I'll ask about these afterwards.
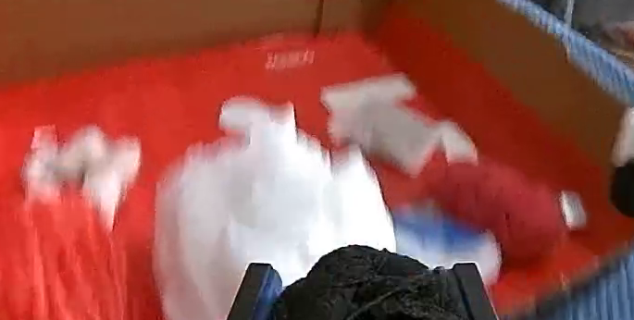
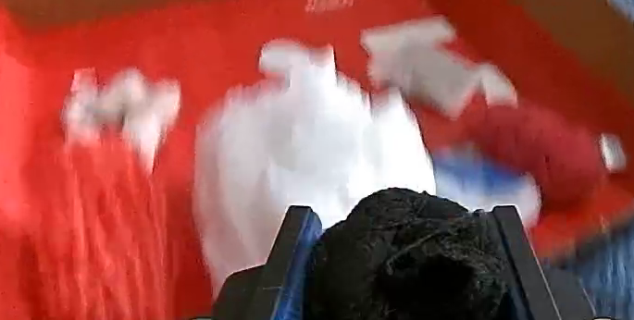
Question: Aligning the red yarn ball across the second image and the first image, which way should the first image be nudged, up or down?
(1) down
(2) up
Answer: (2)

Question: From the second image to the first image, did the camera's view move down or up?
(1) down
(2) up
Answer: (2)

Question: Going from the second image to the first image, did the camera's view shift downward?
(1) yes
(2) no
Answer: (2)

